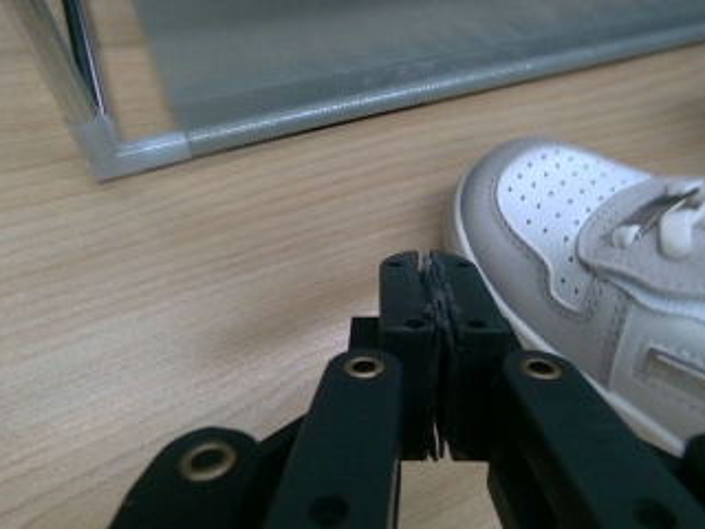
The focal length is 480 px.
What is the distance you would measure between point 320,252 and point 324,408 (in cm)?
11.2

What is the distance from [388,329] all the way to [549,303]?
0.072m

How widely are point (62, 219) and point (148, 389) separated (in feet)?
0.241

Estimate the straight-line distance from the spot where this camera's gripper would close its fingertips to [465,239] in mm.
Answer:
46

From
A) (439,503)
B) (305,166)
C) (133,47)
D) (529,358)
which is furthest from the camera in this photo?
(133,47)

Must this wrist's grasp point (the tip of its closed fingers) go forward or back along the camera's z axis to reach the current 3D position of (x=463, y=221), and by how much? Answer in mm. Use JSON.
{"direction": "forward", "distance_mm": 40}

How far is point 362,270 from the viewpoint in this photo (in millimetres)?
169

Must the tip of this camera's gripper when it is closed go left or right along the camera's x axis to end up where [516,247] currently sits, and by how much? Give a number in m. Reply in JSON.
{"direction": "right", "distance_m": 0.033}

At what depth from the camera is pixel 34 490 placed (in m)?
0.127

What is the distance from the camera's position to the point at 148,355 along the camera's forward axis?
148mm

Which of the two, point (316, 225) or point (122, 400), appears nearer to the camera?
point (122, 400)

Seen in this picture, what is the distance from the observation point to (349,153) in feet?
0.654

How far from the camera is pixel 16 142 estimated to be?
19.0 centimetres

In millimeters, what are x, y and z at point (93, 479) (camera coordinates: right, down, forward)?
(-68, 57, 129)

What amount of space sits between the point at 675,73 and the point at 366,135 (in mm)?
183

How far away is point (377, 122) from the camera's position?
21.1 centimetres

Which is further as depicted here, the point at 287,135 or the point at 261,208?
the point at 287,135

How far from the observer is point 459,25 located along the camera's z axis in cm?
25.4

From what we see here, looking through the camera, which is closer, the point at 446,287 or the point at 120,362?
the point at 446,287

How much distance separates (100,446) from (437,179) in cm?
14.7

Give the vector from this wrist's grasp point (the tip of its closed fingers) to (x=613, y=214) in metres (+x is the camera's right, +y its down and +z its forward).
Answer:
(0.057, -0.021, 0.017)

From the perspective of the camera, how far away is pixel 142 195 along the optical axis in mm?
180

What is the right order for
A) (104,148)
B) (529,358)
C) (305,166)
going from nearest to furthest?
(529,358) → (104,148) → (305,166)

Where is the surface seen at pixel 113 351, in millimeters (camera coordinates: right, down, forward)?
(-72, 26, 148)

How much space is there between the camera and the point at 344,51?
23.2cm

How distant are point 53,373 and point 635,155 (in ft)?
0.797

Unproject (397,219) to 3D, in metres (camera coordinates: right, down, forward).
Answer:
(0.018, -0.017, 0.183)
